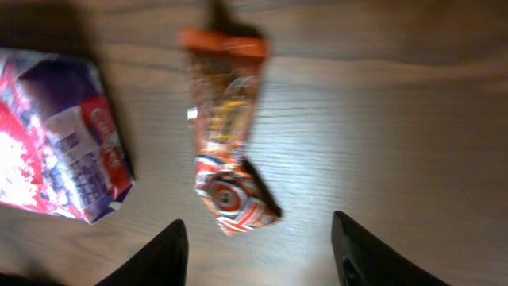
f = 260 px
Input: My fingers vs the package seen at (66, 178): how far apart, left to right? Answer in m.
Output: Roughly 0.129m to the left.
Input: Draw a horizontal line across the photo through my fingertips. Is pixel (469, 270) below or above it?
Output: In the photo, pixel (469, 270) is below the fingertips.
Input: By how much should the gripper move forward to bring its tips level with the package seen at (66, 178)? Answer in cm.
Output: 7.8cm from the fingertips.
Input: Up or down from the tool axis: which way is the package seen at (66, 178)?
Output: Go down.
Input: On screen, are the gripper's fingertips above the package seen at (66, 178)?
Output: No.
